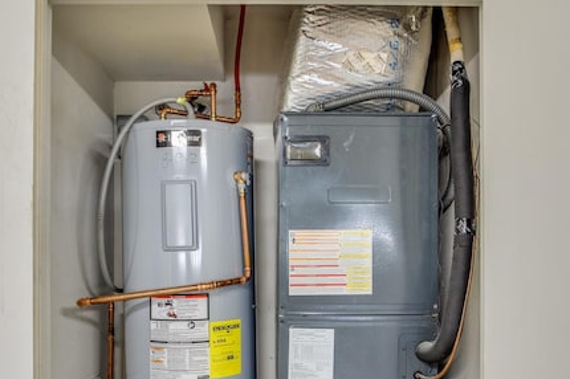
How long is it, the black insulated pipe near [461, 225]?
Approx. 0.91 m.
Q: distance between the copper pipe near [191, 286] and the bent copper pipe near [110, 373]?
Approx. 0.61 m.
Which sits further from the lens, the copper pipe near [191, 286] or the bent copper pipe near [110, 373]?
The bent copper pipe.
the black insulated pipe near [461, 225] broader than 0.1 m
No.
